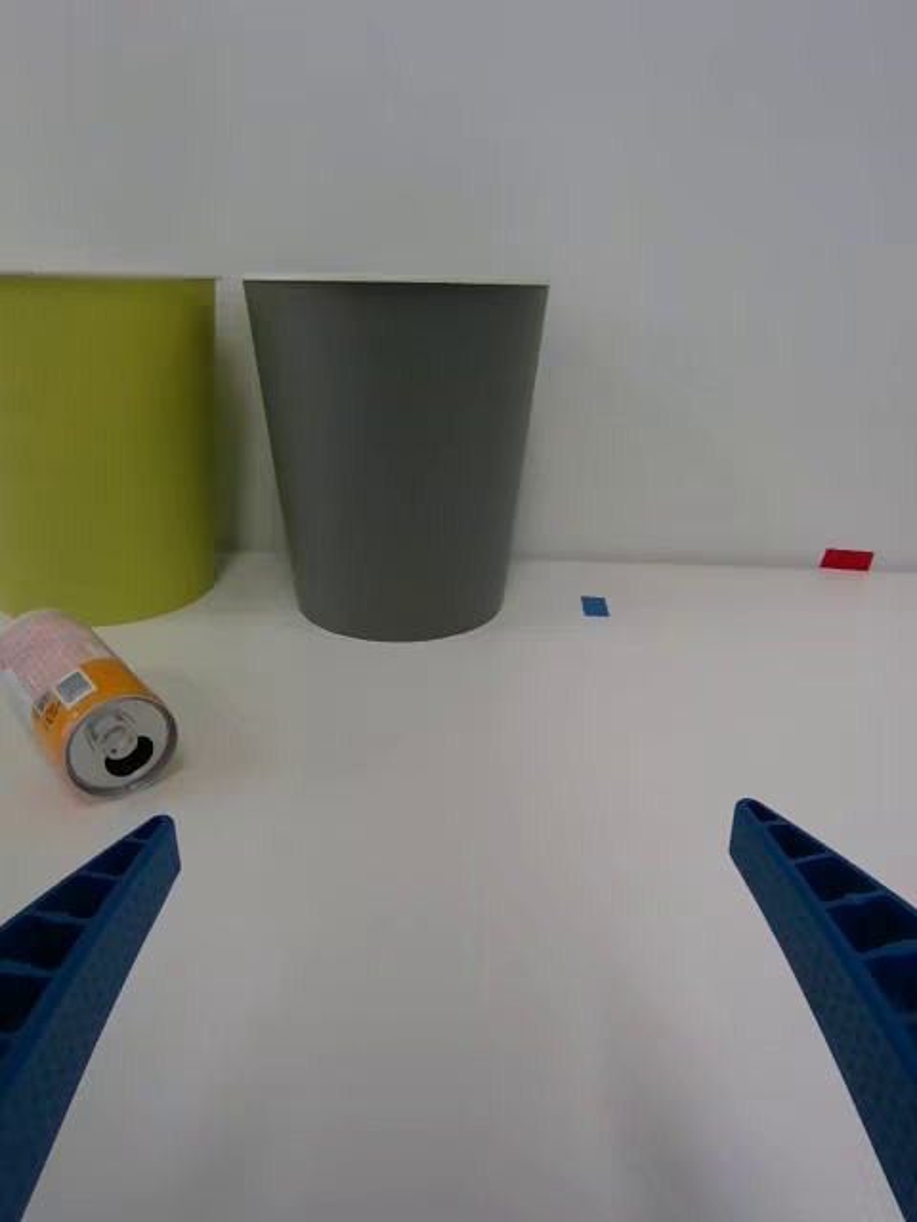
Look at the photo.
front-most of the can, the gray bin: the can
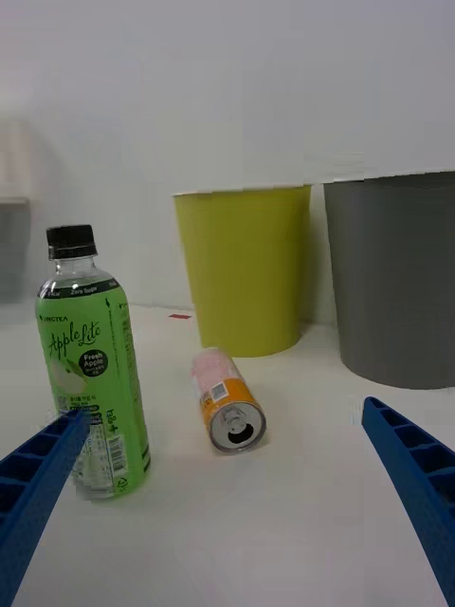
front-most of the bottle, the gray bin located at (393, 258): the bottle
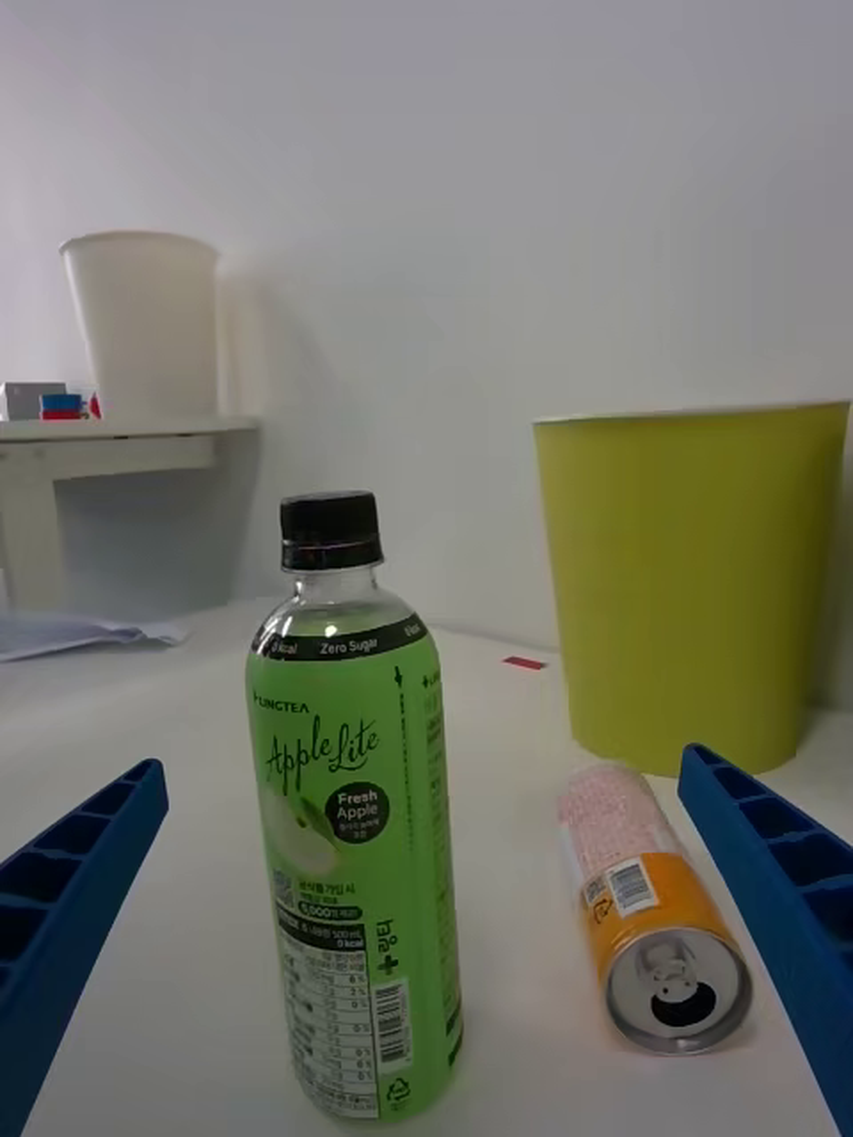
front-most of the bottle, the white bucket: the bottle
